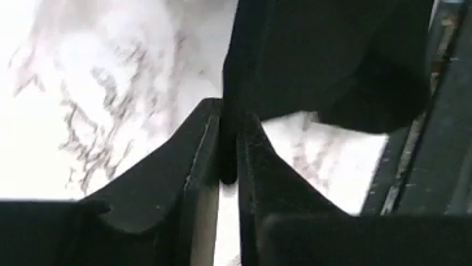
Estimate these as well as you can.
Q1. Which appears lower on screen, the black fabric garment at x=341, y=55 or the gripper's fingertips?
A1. the gripper's fingertips

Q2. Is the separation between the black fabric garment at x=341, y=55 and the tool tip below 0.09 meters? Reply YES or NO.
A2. NO

